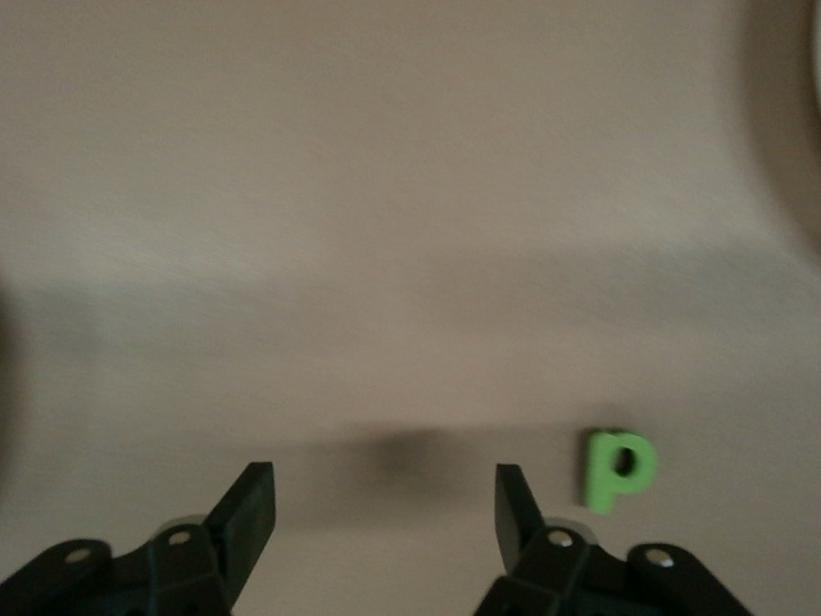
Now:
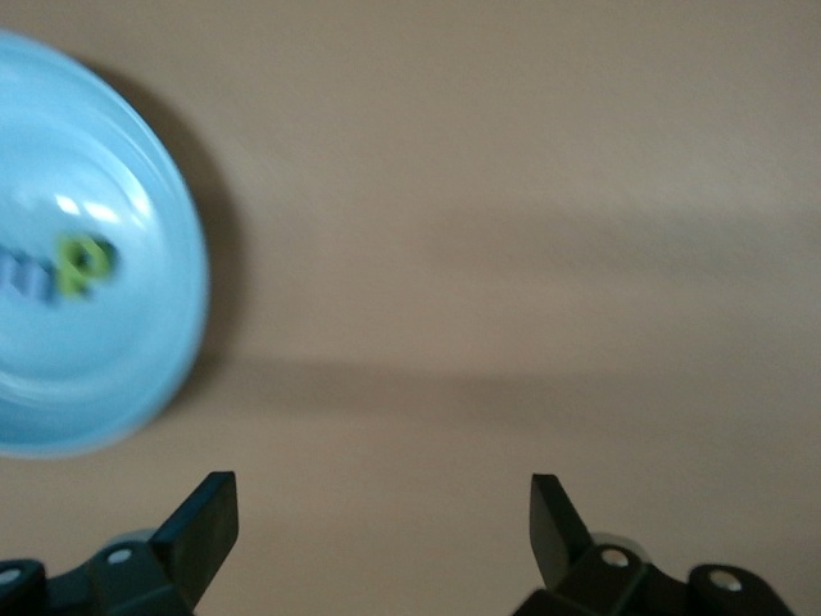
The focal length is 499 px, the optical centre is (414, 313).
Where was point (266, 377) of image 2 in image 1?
[49, 500]
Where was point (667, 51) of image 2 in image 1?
[492, 51]
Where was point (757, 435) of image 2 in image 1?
[700, 526]
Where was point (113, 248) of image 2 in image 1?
out of view
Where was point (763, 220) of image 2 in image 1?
[652, 241]
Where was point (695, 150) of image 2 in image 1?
[548, 164]
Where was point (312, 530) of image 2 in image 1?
out of view
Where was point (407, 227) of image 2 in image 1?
[203, 294]
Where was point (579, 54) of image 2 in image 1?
[384, 65]
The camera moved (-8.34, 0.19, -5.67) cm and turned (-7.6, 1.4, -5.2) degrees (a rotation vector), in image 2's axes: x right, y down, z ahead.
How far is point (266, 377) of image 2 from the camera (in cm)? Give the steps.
Same point in image 1: (49, 500)
Lens distortion: small
Corrected for the turn = (49, 500) rotated by (7.6, -1.4, 5.2) degrees = (31, 397)
Disparity in x = 31 − 266 = -235 px
Pixels from centre = 31 − 414 = -383 px
Depth = (focal length × move right − pixels from centre × move ahead) / disparity = (499 × (-8.34) − (-383) × (-5.67)) / (-235) = (-4161.66 − 2171.61) / (-235) = -6333.27 / (-235) = 27.0 cm
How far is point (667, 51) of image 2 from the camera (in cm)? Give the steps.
Same point in image 1: (492, 51)
Lens distortion: small
Corrected for the turn = (492, 51) rotated by (7.6, -1.4, 5.2) degrees = (514, -30)
Disparity in x = 514 − 667 = -153 px
Pixels from centre = 514 − 414 = 100 px
Depth = (focal length × move right − pixels from centre × move ahead) / disparity = (499 × (-8.34) − 100 × (-5.67)) / (-153) = (-4161.66 − (-567)) / (-153) = -3594.66 / (-153) = 23.5 cm
